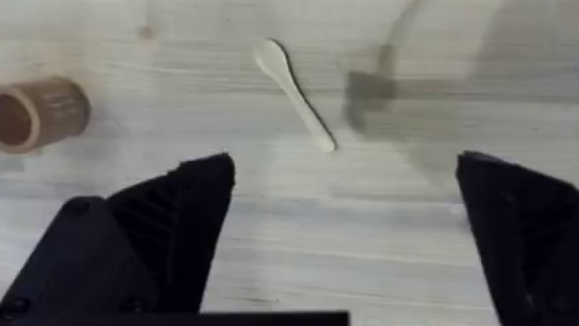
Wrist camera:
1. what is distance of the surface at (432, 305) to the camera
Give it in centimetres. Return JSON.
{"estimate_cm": 43.9}
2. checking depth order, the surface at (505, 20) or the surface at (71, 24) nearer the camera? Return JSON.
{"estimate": "surface at (505, 20)"}
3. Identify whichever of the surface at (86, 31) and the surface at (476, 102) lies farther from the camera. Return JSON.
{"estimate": "surface at (86, 31)"}
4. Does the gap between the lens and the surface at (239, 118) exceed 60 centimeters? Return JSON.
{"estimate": false}
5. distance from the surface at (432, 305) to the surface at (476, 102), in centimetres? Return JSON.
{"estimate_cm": 18.7}
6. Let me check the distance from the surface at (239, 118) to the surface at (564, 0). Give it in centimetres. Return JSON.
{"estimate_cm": 28.1}
